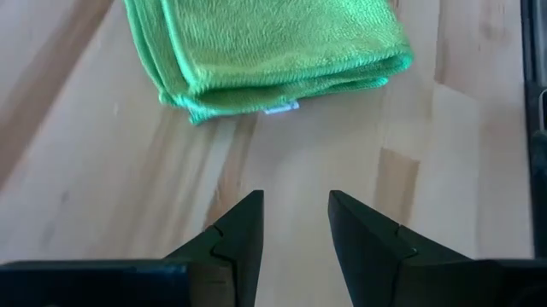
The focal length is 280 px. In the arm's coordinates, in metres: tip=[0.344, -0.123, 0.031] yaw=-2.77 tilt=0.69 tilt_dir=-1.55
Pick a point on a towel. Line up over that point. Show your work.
Towel: pixel (273, 51)
Spot straight below the gripper: (272, 213)
Gap right in the image ≈ -0.006 m
Gap up in the image ≈ 0.085 m
Image right, in the arm's axes = (cos(yaw), sin(yaw)) = (cos(-2.77), sin(-2.77)) = (-0.932, -0.363)
Image up, in the arm's axes = (-sin(yaw), cos(yaw)) = (0.363, -0.932)
Move = gap right × image right + gap up × image up = -0.006 × (-0.932, -0.363) + 0.085 × (0.363, -0.932) = (0.036, -0.077) m
New position = tip + move = (0.344, -0.123) + (0.036, -0.077) = (0.380, -0.200) m
Distance to move = √(0.036² + (-0.077)²) = 0.085 m
Lined up before the move (within 0.02 m)? 0.085 ≥ 0.02, so no
